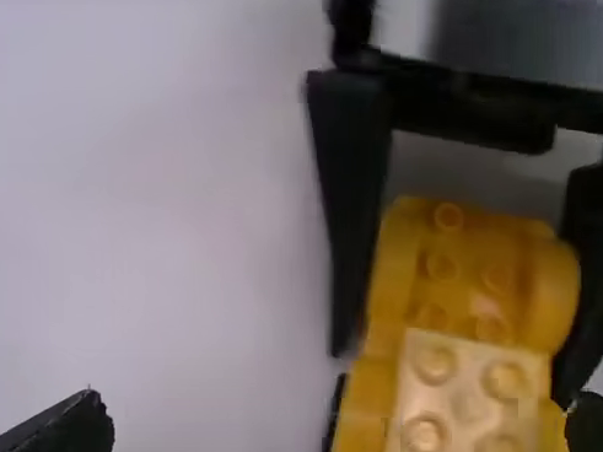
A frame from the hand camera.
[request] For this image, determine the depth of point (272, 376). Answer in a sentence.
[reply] That's 14.8 cm.
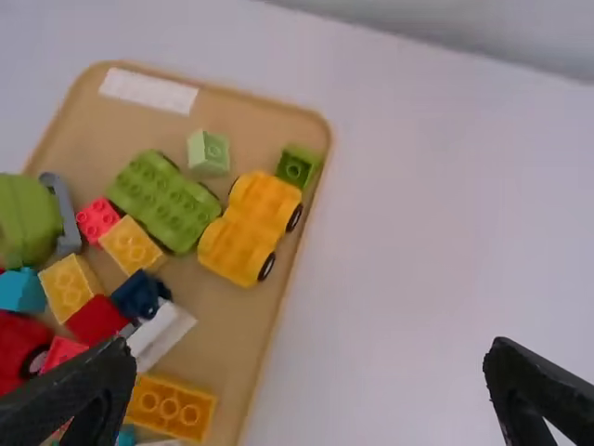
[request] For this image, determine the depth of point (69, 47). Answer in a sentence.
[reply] That's 39.5 cm.
